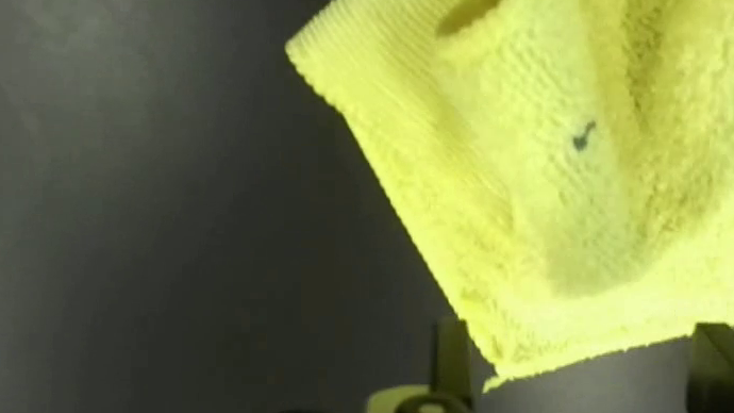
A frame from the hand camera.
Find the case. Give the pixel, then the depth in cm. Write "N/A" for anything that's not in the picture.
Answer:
N/A
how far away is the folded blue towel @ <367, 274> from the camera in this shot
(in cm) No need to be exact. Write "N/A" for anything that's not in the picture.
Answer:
N/A
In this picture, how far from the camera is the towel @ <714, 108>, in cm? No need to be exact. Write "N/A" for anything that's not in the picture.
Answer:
Approximately 16 centimeters.
